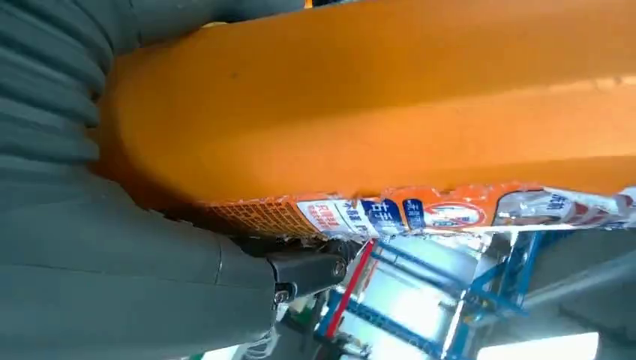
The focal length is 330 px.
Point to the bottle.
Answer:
(374, 97)

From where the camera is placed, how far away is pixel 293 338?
934 mm
